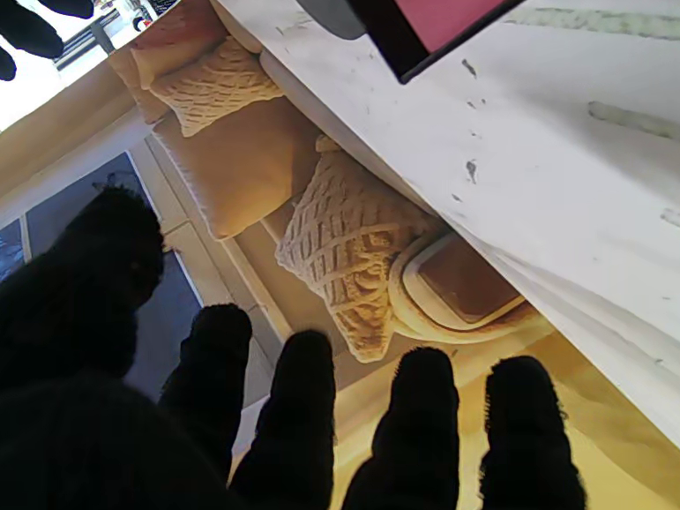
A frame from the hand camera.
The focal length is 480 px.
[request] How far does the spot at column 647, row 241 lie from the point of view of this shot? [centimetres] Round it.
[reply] 26 cm
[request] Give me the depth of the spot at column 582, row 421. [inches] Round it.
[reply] 18 in
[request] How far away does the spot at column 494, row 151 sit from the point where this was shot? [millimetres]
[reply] 323 mm
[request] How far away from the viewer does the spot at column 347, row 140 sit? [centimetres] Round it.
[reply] 64 cm
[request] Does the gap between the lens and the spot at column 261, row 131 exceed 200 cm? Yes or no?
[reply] no
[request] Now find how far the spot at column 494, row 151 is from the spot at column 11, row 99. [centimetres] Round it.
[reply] 407 cm
